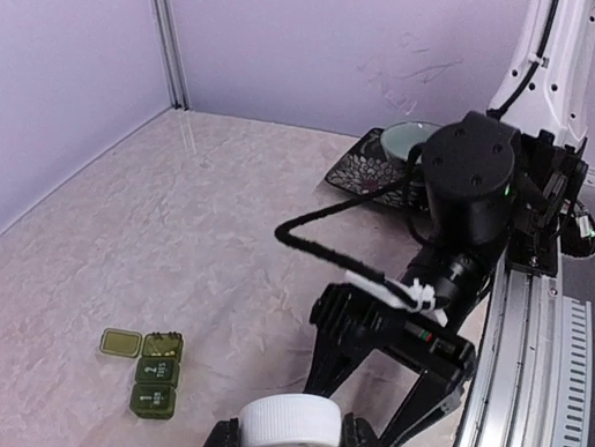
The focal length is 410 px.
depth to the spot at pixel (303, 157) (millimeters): 669
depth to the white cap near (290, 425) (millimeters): 80
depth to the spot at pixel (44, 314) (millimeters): 432
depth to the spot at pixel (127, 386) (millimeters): 359
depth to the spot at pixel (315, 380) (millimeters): 263
